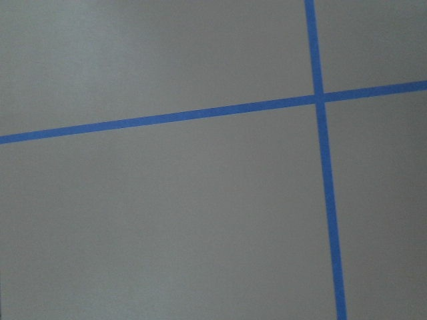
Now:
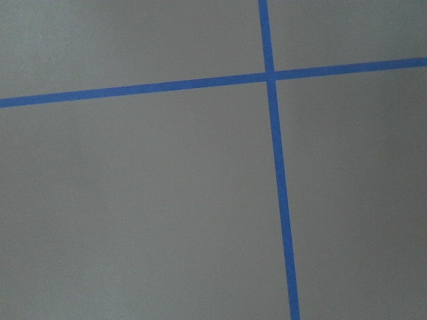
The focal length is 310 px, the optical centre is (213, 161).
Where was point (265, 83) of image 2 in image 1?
[314, 104]
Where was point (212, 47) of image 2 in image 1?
[259, 71]
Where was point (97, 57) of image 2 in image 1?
[148, 85]
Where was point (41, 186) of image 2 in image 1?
[97, 209]
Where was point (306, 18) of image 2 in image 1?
[356, 37]
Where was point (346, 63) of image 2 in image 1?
[400, 82]
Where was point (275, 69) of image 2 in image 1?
[325, 91]
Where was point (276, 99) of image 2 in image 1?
[326, 121]
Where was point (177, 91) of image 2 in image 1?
[225, 116]
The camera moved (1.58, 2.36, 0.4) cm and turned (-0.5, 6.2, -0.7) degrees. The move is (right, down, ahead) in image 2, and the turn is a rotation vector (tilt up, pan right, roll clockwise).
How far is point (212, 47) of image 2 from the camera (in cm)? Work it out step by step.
Match in image 1: (259, 71)
Lens distortion: small
Without the rotation = (259, 71) rotated by (0.5, -6.2, 0.7) degrees = (226, 69)
Disparity in y = 69 - 47 = 22 px
Pixels from centre = 69 - 161 = -92 px
Depth = (focal length * move down - pixels from centre * move ahead) / disparity = (310 * 2.36 - (-92) * 0.4) / 22 = (731.6 - (-36.8)) / 22 = 768.4 / 22 = 34.9 cm
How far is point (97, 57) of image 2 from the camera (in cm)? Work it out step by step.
Match in image 1: (148, 85)
Lens distortion: small
Without the rotation = (148, 85) rotated by (0.5, -6.2, 0.7) degrees = (113, 79)
Disparity in y = 79 - 57 = 22 px
Pixels from centre = 79 - 161 = -82 px
Depth = (focal length * move down - pixels from centre * move ahead) / disparity = (310 * 2.36 - (-82) * 0.4) / 22 = (731.6 - (-32.8)) / 22 = 764.4 / 22 = 34.7 cm
